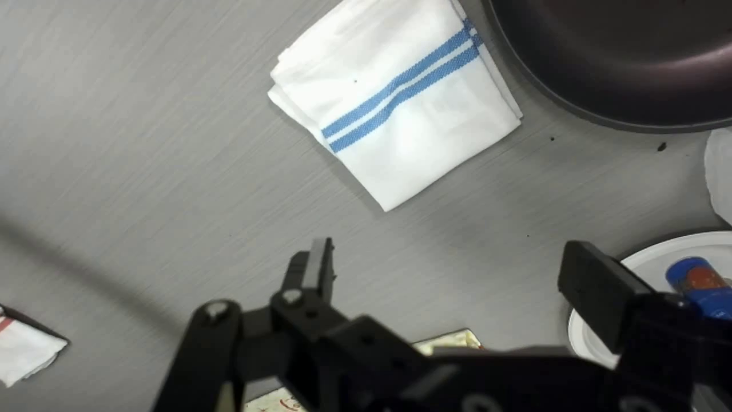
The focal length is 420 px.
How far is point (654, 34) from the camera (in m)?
0.311
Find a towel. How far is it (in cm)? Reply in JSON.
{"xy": [390, 84], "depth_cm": 33.7}
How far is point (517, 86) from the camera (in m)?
0.345
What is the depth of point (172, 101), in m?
0.363
